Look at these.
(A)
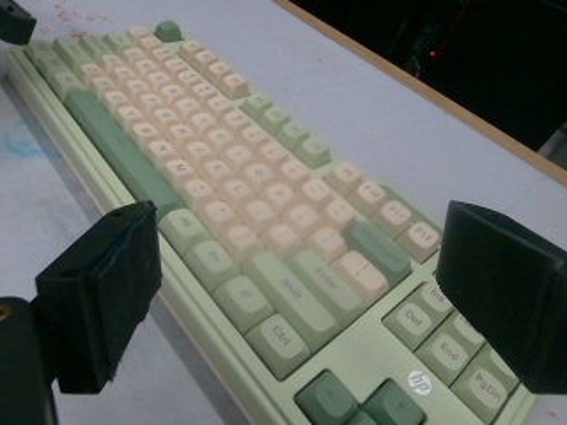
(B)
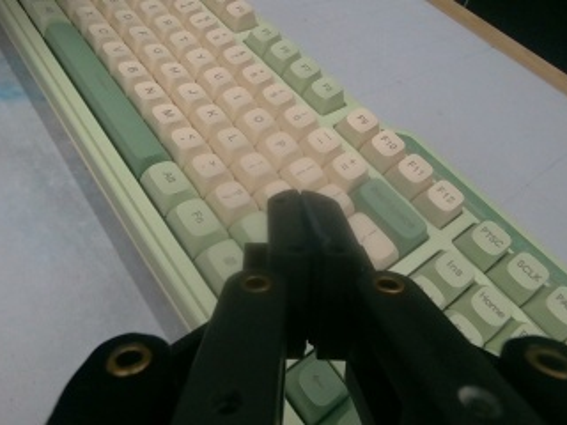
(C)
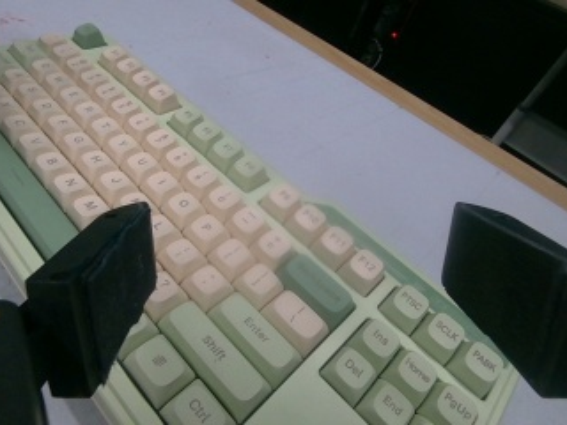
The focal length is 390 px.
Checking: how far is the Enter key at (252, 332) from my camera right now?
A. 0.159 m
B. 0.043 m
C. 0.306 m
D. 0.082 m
A. 0.159 m
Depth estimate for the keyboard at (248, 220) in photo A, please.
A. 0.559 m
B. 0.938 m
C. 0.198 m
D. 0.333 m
C. 0.198 m
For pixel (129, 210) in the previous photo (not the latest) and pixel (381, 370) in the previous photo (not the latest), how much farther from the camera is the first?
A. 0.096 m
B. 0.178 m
A. 0.096 m
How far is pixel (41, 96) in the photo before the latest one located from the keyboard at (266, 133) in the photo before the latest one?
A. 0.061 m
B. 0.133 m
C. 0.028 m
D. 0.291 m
B. 0.133 m
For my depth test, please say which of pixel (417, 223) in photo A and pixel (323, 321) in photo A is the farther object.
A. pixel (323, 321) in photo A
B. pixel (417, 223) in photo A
B. pixel (417, 223) in photo A
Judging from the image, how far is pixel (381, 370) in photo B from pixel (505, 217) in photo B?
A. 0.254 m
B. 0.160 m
B. 0.160 m
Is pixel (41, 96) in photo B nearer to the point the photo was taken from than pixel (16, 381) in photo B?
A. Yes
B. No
B. No
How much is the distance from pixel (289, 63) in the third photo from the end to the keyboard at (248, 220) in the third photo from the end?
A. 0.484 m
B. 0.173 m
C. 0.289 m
C. 0.289 m
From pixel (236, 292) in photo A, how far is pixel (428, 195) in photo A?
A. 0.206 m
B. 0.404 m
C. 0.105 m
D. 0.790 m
A. 0.206 m
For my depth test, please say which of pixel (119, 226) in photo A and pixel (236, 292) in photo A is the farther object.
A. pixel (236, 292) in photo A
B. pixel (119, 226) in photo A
A. pixel (236, 292) in photo A
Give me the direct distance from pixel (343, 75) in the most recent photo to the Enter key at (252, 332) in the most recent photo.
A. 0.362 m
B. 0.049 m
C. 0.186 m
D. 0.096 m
A. 0.362 m
